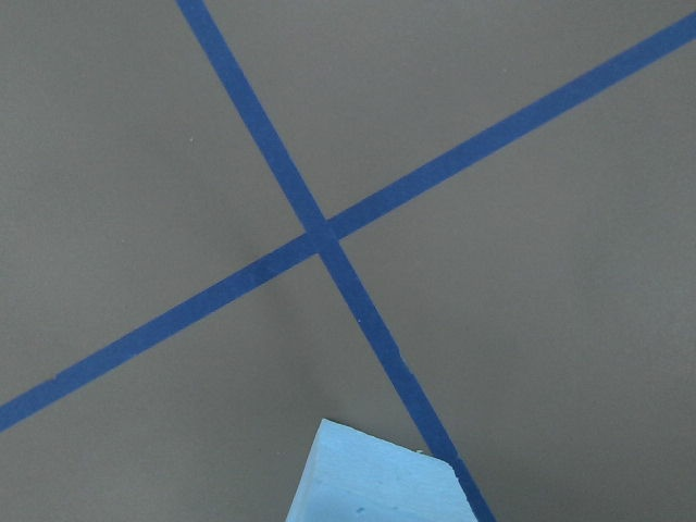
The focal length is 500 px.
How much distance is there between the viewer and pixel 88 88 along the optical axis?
217mm

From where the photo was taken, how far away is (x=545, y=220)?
21.5cm

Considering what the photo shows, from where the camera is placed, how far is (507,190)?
0.21 m

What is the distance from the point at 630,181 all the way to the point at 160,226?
0.20 metres

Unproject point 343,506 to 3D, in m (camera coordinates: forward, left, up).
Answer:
(0.156, 0.002, -0.075)

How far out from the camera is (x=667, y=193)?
0.701 ft

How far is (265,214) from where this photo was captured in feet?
0.71

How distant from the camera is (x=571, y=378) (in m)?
0.22

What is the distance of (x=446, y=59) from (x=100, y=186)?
158 millimetres

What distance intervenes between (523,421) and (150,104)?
210 mm

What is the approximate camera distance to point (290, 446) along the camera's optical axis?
220 mm

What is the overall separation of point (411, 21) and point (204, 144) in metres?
0.10

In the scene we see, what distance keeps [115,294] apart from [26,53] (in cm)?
11.1

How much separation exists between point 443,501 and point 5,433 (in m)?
0.19

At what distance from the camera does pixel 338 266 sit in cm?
21.7

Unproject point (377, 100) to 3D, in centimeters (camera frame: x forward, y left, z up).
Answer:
(21.5, -1.3, 6.9)

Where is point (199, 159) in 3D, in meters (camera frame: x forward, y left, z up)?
(0.217, 0.064, 0.045)

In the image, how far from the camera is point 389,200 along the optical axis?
21.6 centimetres
